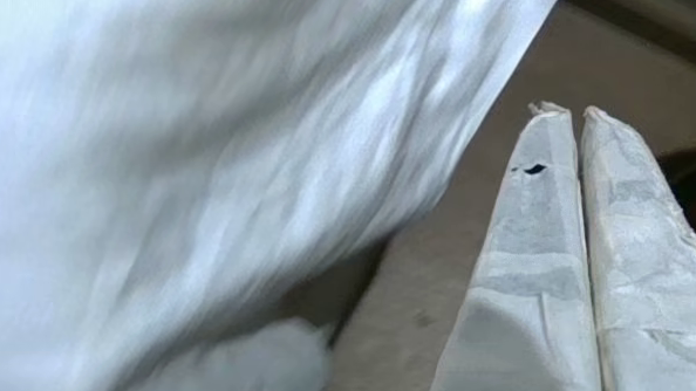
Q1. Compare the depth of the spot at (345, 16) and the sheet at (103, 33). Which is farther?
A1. the spot at (345, 16)

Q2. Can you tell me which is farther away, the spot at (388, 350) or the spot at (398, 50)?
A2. the spot at (388, 350)

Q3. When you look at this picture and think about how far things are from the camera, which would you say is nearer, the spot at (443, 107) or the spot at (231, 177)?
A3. the spot at (231, 177)

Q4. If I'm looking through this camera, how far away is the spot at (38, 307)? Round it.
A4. 18 centimetres

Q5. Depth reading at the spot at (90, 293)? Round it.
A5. 18 centimetres

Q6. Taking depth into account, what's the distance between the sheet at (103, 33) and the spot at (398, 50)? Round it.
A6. 10 centimetres

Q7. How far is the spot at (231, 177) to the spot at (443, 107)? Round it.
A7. 9 centimetres

